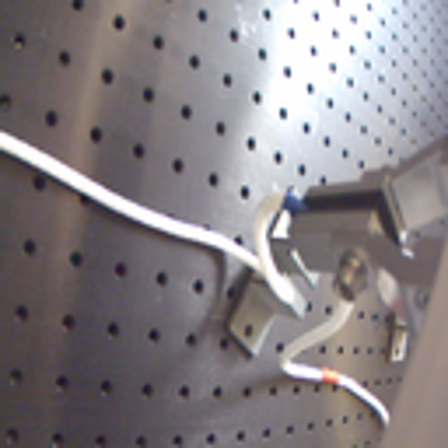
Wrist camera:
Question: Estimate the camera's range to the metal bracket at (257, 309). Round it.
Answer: 24 cm.

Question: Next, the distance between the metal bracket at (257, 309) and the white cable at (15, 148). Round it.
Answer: 16 cm.

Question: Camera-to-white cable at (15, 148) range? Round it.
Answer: 15 cm.

